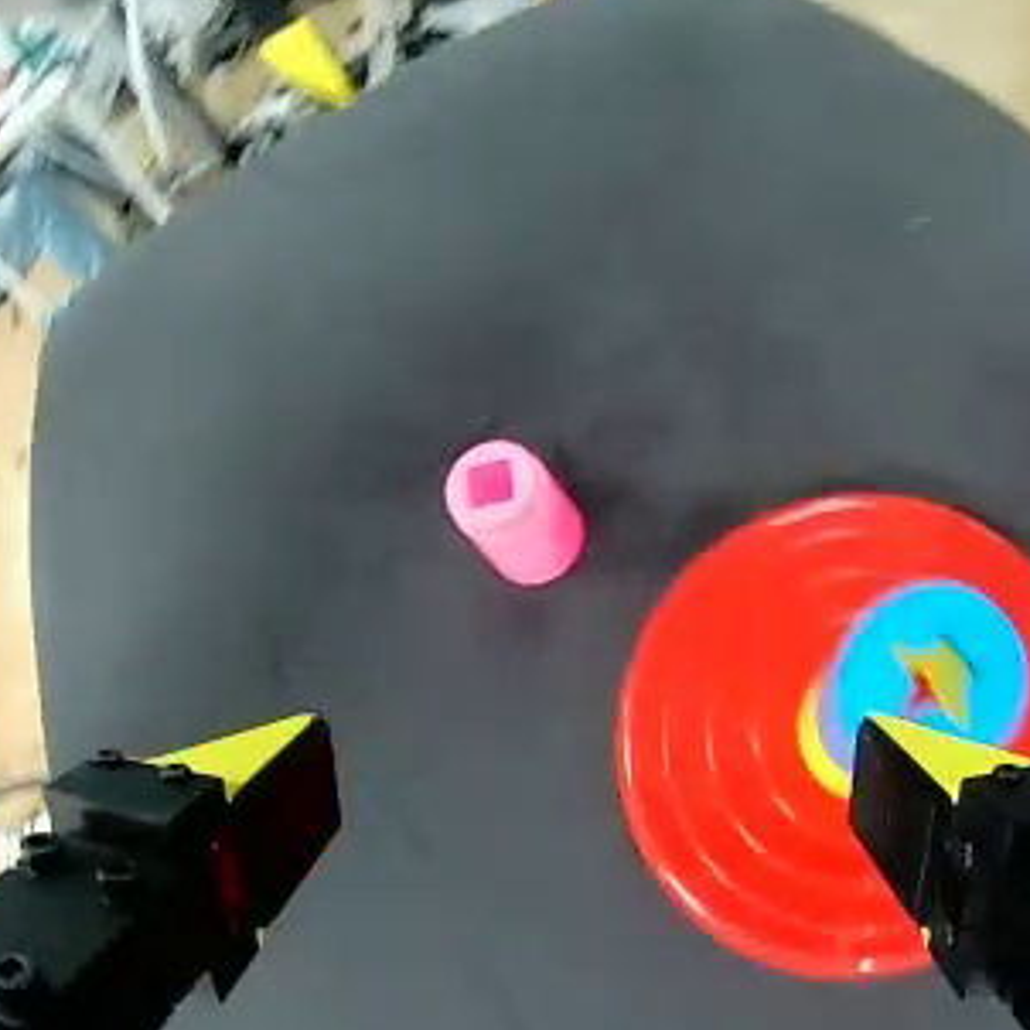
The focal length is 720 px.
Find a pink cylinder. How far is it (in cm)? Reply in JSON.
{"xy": [509, 506], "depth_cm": 24.4}
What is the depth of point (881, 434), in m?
0.279
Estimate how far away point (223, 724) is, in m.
0.286
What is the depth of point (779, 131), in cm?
36.6
